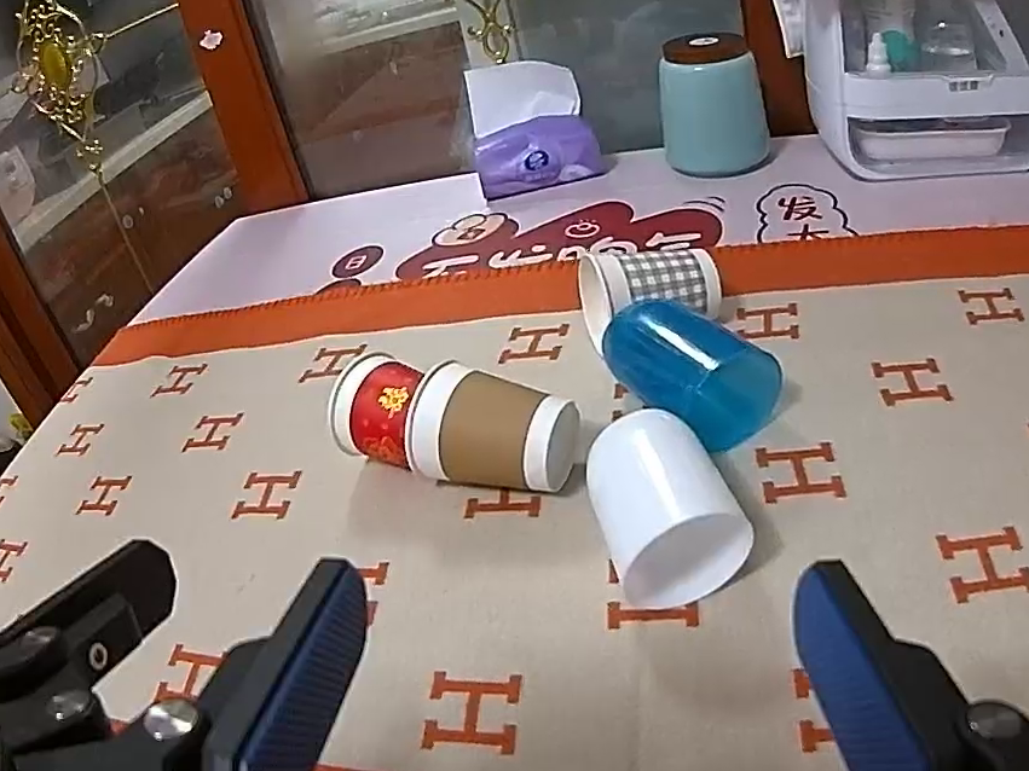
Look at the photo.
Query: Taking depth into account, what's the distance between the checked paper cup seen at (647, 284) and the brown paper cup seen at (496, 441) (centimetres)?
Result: 15.6cm.
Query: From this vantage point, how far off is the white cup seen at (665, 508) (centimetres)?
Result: 32.7cm.
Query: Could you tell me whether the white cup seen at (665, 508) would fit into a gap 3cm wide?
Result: No.
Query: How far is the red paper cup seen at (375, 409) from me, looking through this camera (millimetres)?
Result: 430mm.
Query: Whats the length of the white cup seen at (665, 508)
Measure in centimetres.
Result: 10.1cm.
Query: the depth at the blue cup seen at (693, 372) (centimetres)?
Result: 40.2cm.
